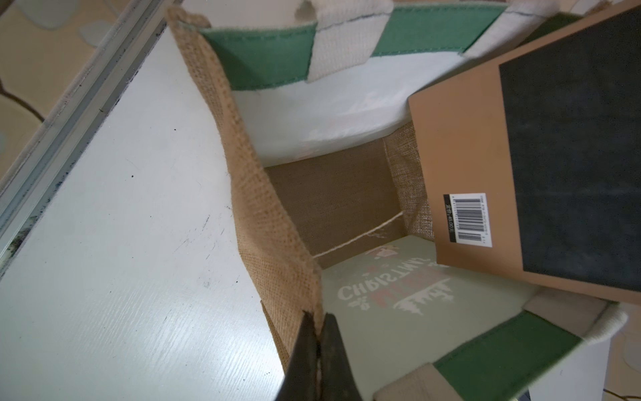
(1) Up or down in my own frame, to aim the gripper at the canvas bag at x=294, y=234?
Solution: Up
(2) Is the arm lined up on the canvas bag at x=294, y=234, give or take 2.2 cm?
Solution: No
